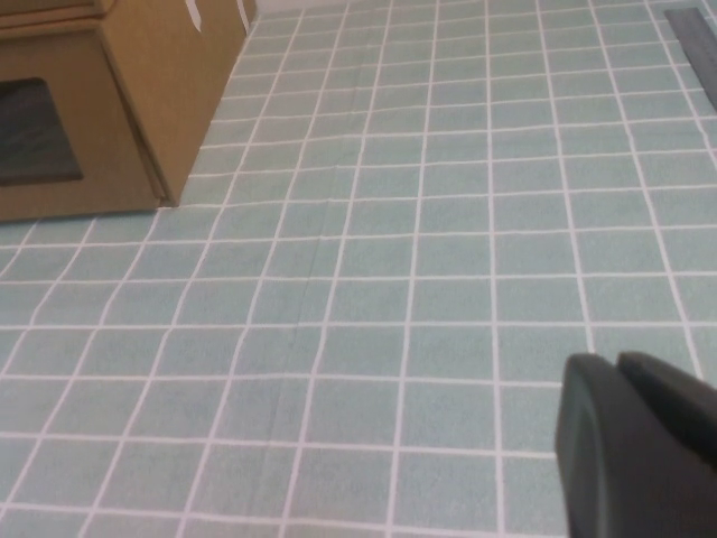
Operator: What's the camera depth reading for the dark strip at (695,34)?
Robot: 0.584 m
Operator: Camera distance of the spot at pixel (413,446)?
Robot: 0.331 m
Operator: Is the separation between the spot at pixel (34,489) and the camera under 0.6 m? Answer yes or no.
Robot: yes
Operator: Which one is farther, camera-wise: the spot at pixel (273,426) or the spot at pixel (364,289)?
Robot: the spot at pixel (364,289)
